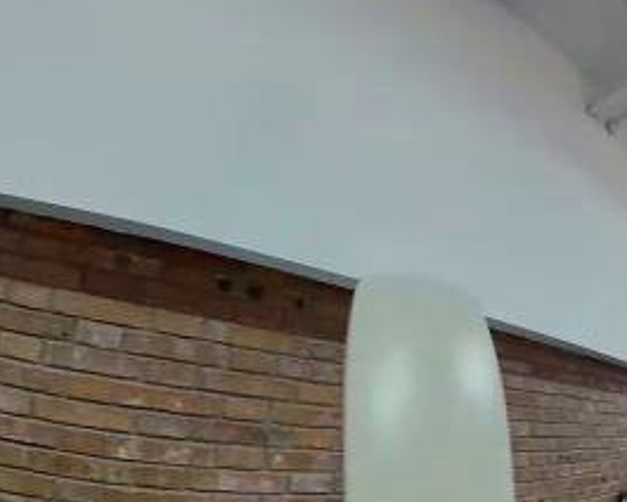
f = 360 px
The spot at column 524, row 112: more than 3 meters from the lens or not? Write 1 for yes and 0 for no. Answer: 0
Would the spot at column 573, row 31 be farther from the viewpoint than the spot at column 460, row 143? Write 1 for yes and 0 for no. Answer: 1
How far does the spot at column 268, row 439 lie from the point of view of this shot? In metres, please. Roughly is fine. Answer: Roughly 0.8 meters
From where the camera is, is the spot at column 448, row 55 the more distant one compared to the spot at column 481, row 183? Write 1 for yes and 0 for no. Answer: 1
